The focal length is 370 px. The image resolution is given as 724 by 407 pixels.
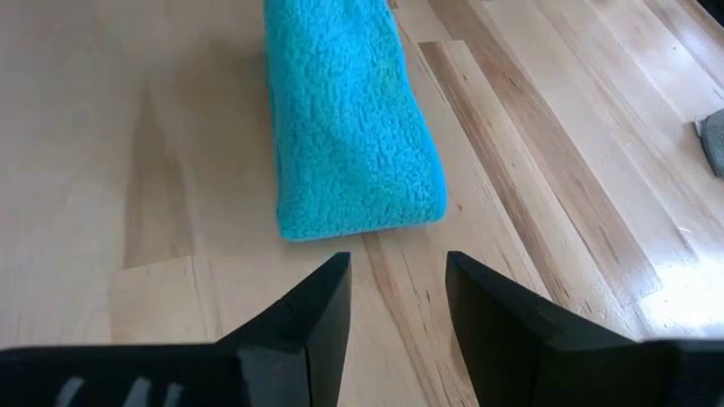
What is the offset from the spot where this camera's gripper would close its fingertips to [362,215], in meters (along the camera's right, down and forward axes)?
(-0.012, -0.013, 0.067)

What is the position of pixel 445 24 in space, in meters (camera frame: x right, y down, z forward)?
(0.067, -0.153, 0.310)

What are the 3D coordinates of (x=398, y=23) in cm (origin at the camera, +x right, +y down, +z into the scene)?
(2.6, -14.8, 29.7)

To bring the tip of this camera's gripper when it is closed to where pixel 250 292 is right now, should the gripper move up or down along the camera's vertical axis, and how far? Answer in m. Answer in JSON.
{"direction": "down", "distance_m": 0.024}

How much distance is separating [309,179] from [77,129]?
0.14m

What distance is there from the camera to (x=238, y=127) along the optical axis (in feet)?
0.72

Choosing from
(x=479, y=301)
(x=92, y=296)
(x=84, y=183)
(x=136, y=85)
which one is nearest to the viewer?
(x=479, y=301)

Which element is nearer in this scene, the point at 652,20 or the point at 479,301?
the point at 479,301

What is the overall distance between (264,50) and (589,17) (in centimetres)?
33.5

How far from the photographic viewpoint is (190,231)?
7.26 inches

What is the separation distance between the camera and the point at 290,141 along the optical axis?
0.559 ft

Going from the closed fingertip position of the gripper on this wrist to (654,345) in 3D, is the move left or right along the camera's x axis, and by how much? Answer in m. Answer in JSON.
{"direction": "right", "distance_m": 0.020}

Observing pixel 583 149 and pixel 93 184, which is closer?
pixel 93 184

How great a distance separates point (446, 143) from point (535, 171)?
68mm

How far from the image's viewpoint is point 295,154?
16.9cm

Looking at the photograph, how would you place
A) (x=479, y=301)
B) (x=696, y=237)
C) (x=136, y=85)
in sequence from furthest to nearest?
(x=696, y=237)
(x=136, y=85)
(x=479, y=301)

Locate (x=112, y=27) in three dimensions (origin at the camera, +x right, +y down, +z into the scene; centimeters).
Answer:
(-16.1, -11.2, 23.0)

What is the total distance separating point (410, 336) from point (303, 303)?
0.13 m

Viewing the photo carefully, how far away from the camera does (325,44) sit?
176mm

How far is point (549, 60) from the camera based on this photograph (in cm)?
32.3

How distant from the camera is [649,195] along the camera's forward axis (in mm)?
275

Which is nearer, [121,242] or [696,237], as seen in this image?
[121,242]

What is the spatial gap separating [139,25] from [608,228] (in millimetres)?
340

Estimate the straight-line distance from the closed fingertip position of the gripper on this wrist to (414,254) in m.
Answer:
0.10

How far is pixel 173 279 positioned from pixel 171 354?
157mm

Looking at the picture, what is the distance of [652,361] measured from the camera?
0.127 feet

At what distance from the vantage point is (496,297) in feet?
0.24
